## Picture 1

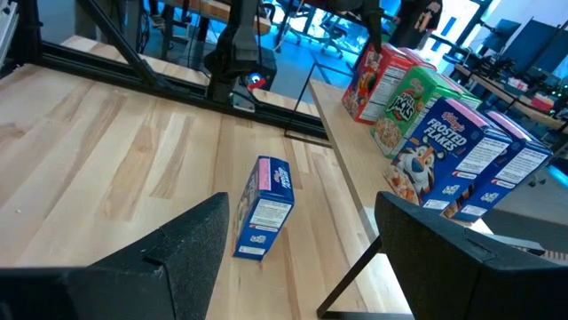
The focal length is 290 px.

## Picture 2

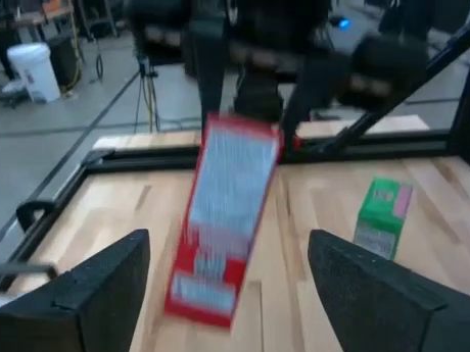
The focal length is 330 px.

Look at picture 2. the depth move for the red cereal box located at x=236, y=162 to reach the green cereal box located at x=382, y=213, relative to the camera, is farther
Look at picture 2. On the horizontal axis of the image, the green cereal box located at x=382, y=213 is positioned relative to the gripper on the right.
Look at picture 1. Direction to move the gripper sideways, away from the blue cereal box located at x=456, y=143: left.
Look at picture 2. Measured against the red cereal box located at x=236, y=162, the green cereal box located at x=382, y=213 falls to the right in the image.
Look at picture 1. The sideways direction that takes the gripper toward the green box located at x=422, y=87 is right.
